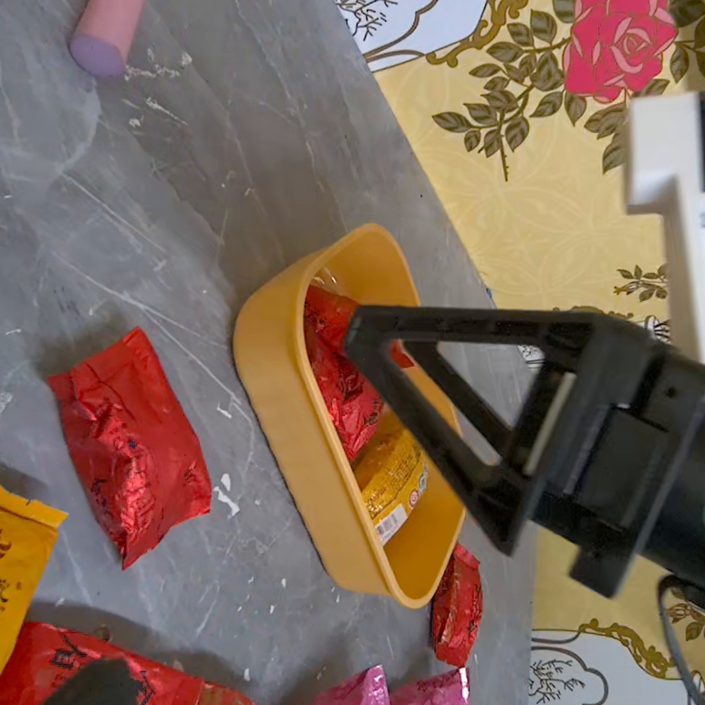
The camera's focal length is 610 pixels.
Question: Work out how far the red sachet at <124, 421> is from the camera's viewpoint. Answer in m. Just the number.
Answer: 0.281

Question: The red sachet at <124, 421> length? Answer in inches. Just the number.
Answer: 3.5

